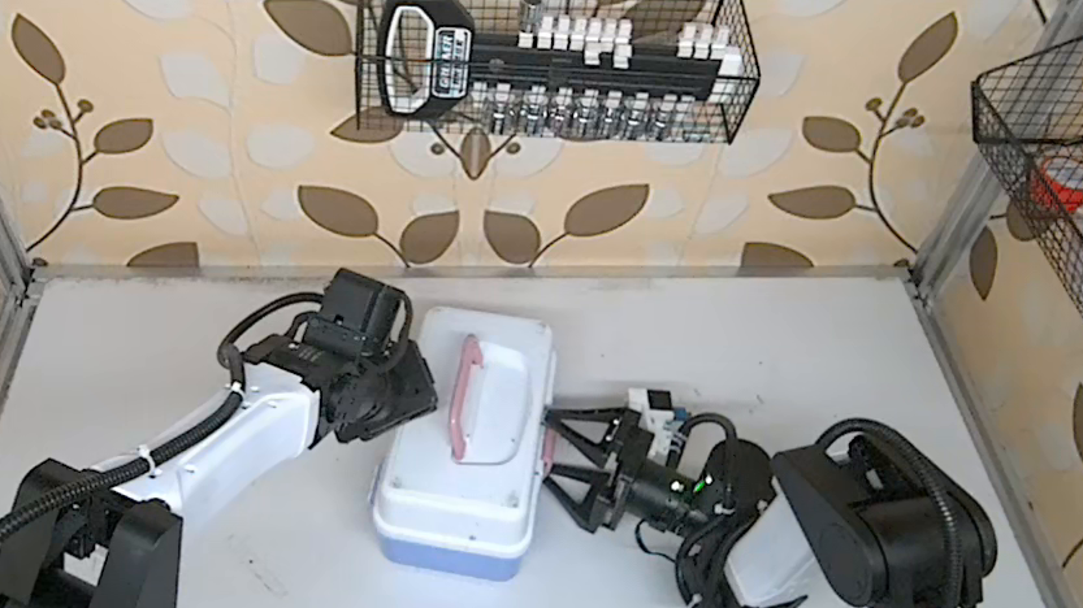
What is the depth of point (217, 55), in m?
1.023
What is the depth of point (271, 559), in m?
0.980
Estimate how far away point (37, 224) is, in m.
1.213
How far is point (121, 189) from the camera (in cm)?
115.6
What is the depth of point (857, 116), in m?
1.087
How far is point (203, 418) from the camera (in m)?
0.612
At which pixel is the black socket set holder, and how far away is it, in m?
(549, 74), 0.851 m
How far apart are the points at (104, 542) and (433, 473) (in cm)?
40.3
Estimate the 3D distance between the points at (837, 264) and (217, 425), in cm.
96.6
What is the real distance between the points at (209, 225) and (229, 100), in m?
0.192
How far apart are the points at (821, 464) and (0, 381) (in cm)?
92.4
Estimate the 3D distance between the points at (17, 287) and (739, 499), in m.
0.937
